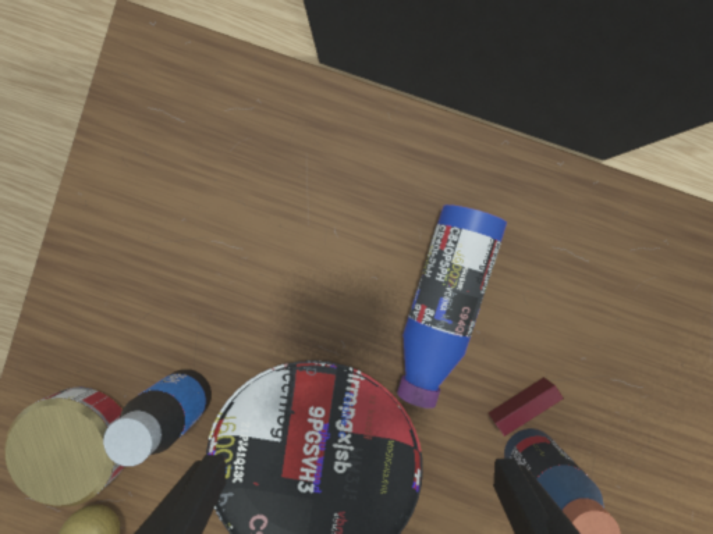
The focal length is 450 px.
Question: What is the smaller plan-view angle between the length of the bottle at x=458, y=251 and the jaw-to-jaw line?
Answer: About 74 degrees.

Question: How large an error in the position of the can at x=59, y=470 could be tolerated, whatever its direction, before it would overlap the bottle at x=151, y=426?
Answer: About 3 cm.

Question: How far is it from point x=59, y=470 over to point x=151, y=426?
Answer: About 12 cm.

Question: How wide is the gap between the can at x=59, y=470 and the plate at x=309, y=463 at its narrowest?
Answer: About 7 cm.

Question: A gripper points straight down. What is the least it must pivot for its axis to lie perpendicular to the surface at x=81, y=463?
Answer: About 0 degrees.

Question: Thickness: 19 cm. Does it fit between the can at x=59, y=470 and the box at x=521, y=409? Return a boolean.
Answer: True

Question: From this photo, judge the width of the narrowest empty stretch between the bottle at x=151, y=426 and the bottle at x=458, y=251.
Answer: About 15 cm.

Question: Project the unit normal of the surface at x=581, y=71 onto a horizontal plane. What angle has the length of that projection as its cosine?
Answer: About 0 degrees.

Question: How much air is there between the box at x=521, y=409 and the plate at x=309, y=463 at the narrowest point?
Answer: About 6 cm.

